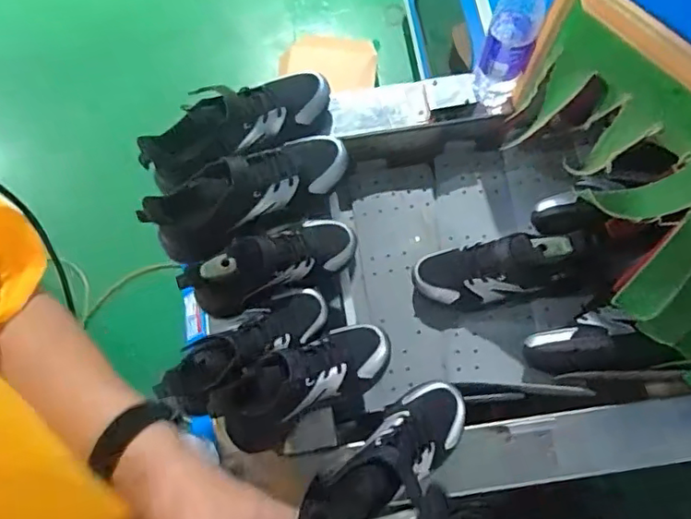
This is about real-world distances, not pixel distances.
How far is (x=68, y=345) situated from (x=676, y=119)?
2.192 feet

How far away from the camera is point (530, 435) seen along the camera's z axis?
0.725 meters

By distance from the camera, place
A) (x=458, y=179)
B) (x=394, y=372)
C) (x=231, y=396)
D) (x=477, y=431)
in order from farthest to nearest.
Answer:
1. (x=458, y=179)
2. (x=394, y=372)
3. (x=477, y=431)
4. (x=231, y=396)

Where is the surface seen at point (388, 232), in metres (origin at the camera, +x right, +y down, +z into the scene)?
(0.069, -0.043, 0.894)

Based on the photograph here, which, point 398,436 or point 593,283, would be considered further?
point 593,283

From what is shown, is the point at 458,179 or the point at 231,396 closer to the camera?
the point at 231,396

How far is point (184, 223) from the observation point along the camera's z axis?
2.396 feet

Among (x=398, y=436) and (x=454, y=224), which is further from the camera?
(x=454, y=224)

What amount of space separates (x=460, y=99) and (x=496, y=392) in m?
0.432

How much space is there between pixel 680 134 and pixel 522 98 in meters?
0.222

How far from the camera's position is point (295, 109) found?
0.821 m

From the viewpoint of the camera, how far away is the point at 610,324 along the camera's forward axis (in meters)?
0.732

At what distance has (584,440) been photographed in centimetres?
72.8

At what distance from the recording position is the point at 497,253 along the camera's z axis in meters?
0.762

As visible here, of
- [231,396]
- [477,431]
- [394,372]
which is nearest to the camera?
[231,396]

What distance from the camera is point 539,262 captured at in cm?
75.1

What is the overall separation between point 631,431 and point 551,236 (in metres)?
0.271

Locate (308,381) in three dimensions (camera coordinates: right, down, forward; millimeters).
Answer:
(-44, 145, 662)

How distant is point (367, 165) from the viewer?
3.014ft

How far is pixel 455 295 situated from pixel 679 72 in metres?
0.378

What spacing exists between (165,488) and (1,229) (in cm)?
22.2

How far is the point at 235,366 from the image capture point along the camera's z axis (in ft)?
2.192

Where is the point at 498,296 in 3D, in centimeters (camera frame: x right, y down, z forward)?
(21.7, 5.3, 79.8)
